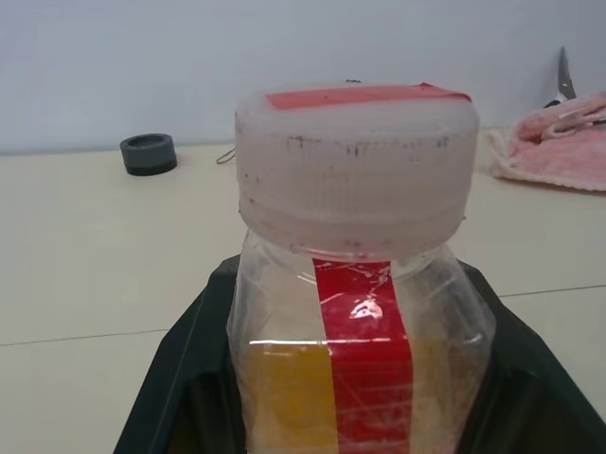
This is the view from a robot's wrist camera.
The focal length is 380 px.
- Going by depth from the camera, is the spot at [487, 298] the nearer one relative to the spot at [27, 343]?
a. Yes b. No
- a
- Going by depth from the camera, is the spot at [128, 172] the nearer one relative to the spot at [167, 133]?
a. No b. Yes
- b
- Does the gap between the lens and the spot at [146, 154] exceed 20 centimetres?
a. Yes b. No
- a
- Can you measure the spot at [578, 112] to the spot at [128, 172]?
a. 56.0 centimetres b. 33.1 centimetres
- a
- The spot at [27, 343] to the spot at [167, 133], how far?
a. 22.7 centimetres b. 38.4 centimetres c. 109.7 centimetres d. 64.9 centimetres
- b
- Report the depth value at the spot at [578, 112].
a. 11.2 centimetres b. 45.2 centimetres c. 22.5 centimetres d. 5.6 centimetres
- b
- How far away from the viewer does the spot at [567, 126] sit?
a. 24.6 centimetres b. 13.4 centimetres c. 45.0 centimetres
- c
